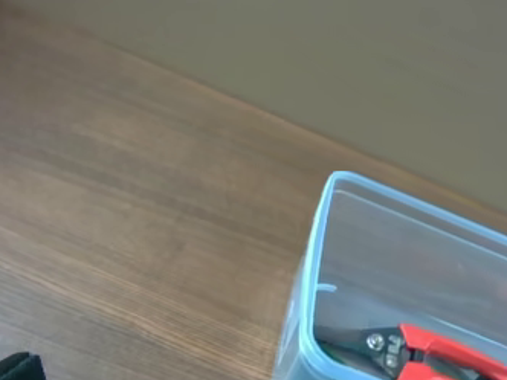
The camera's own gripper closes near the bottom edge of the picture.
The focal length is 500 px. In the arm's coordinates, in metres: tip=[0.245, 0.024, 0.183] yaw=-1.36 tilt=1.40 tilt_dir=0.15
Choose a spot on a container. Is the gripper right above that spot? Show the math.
Container: pixel (403, 263)
Going straight down, the gripper lands: below the image
Offset right in the image ≈ 0.161 m
Offset up in the image ≈ 0.244 m
Image right, in the arm's axes = (cos(yaw), sin(yaw)) = (cos(-1.36), sin(-1.36)) = (0.209, -0.978)
Image up, in the arm's axes = (-sin(yaw), cos(yaw)) = (0.978, 0.209)
Move = offset right × image right + offset up × image up = 0.161 × (0.209, -0.978) + 0.244 × (0.978, 0.209) = (0.272, -0.106) m
New position = tip + move = (0.245, 0.024) + (0.272, -0.106) = (0.517, -0.082) m
Distance to move = √(0.272² + (-0.106)²) = 0.292 m
Lined up (within 0.02 m)? 0.292 ≥ 0.02, so no
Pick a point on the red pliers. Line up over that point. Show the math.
Red pliers: pixel (439, 368)
Going straight down, the gripper lands: below the image
Offset right in the image ≈ 0.189 m
Offset up in the image ≈ 0.168 m
Image right, in the arm's axes = (cos(yaw), sin(yaw)) = (cos(-1.36), sin(-1.36)) = (0.209, -0.978)
Image up, in the arm's axes = (-sin(yaw), cos(yaw)) = (0.978, 0.209)
Move = offset right × image right + offset up × image up = 0.189 × (0.209, -0.978) + 0.168 × (0.978, 0.209) = (0.204, -0.150) m
New position = tip + move = (0.245, 0.024) + (0.204, -0.150) = (0.449, -0.126) m
Distance to move = √(0.204² + (-0.150)²) = 0.253 m
Lined up before the move (within 0.02 m)? 0.253 ≥ 0.02, so no
